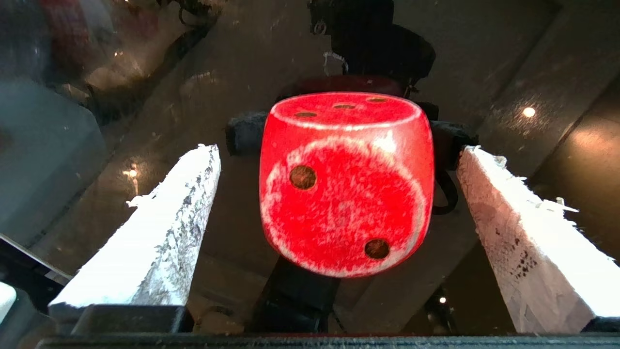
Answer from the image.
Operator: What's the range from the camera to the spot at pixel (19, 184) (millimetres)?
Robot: About 169 millimeters.
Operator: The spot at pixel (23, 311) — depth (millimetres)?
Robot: That's 273 millimeters.
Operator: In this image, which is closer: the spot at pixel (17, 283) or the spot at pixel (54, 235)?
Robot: the spot at pixel (54, 235)
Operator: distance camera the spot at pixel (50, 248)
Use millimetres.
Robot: I'd estimate 181 millimeters.
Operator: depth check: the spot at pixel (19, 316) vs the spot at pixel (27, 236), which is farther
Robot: The farther one is the spot at pixel (19, 316).
